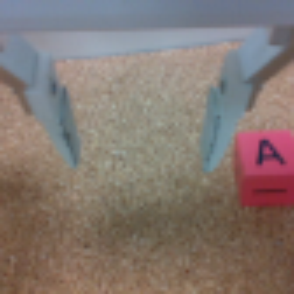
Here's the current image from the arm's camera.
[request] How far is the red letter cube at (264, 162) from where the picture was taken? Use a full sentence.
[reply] The red letter cube at (264, 162) lies at roughly 22.0 centimetres from the camera.
